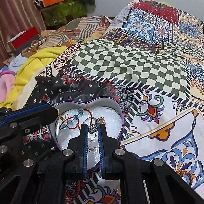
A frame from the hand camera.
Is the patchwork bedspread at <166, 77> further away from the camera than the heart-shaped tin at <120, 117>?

yes

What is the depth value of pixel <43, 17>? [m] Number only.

1.260

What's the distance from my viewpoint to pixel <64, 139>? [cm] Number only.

15.2

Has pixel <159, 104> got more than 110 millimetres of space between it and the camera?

yes

